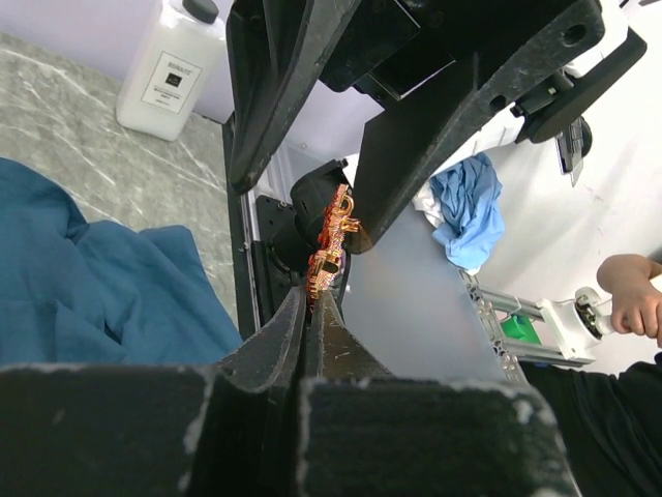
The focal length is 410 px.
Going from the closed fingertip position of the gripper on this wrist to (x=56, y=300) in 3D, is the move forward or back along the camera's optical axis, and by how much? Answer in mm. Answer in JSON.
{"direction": "forward", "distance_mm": 165}

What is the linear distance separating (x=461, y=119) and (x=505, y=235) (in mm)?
1353

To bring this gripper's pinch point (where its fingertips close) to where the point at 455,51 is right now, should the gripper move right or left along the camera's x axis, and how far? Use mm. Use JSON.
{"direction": "right", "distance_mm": 58}

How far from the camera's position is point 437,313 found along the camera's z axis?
2.320 ft

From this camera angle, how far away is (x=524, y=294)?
5.848ft

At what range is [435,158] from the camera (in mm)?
156

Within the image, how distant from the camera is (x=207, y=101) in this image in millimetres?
634

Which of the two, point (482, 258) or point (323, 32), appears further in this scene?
point (482, 258)

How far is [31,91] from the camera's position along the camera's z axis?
444 millimetres

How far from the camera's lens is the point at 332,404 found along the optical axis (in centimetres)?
3.2

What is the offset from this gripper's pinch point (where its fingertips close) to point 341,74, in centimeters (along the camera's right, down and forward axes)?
(1.1, -9.7, 3.2)

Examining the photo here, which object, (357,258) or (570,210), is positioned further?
(570,210)

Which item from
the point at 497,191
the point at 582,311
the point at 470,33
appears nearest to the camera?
the point at 470,33

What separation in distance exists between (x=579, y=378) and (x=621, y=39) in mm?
862

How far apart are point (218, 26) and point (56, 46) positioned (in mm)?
261

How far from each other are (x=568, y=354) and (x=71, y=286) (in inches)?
38.12

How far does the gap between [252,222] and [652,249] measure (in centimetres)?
174.2

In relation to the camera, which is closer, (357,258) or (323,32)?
(323,32)

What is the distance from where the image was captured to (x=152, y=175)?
1.591 ft

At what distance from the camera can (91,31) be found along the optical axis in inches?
20.87

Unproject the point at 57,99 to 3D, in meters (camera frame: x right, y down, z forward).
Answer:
(-0.313, -0.173, 0.460)

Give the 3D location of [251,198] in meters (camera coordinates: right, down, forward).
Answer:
(-0.109, -0.074, 0.569)

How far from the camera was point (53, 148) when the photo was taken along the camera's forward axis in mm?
421

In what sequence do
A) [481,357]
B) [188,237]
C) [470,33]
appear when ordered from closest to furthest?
[470,33] < [188,237] < [481,357]

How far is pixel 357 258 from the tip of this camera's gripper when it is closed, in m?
0.504

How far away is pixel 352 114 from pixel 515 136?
14.39 inches

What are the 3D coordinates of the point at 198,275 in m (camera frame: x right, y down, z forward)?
(-0.138, 0.026, 0.426)
